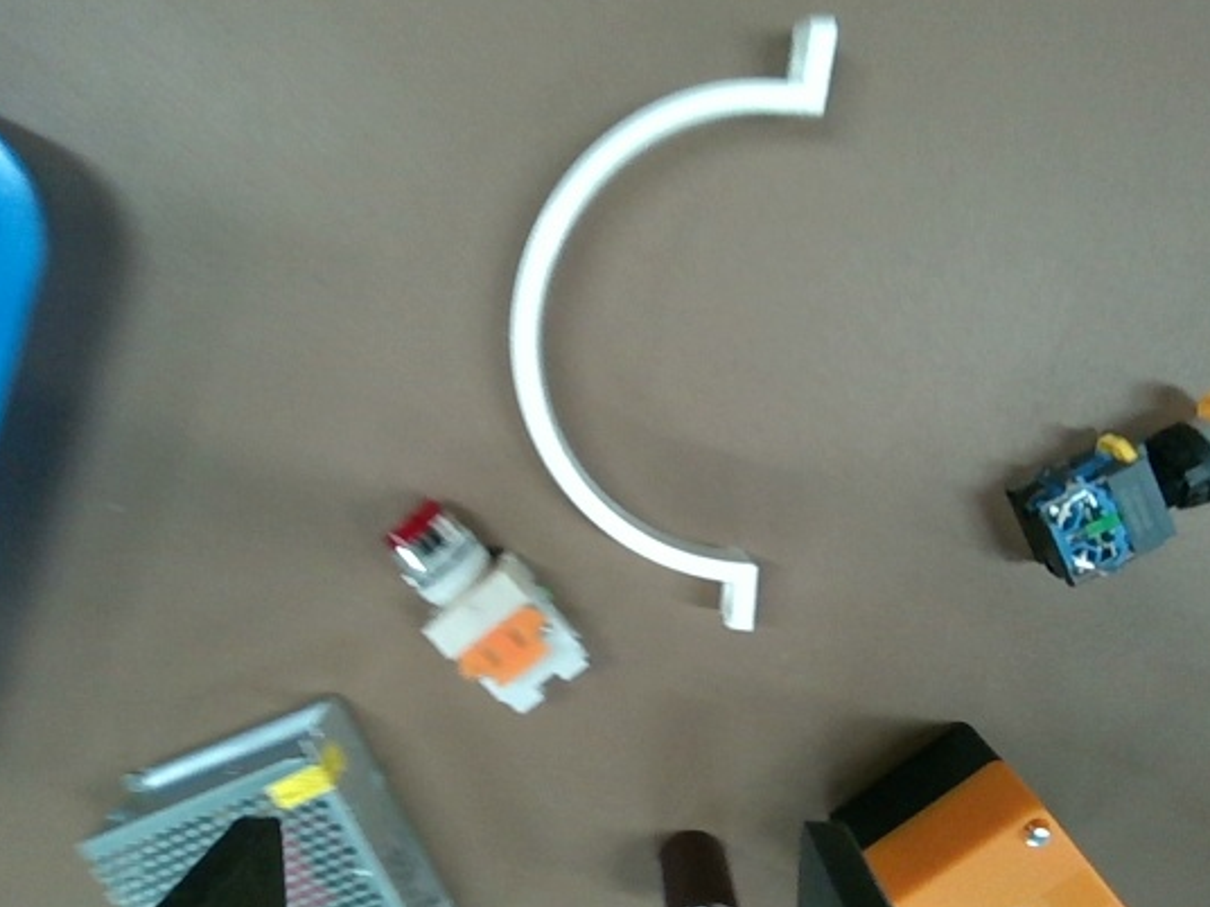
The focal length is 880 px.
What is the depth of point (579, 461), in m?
0.319
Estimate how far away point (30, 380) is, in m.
0.310
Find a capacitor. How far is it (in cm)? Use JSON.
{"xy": [700, 899], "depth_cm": 32.2}
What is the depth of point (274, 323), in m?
0.306
